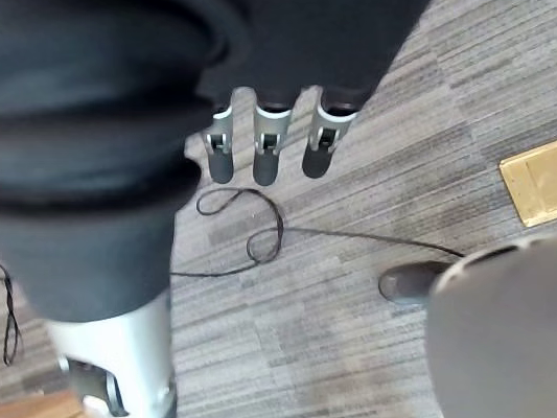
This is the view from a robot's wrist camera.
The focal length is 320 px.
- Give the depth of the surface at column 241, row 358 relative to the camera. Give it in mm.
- 663mm
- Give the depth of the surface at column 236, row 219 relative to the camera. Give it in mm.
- 715mm
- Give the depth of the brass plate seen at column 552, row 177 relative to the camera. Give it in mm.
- 554mm
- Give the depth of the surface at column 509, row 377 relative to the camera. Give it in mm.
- 83mm
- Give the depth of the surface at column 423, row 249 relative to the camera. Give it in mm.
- 593mm
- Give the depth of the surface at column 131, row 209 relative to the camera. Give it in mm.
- 56mm
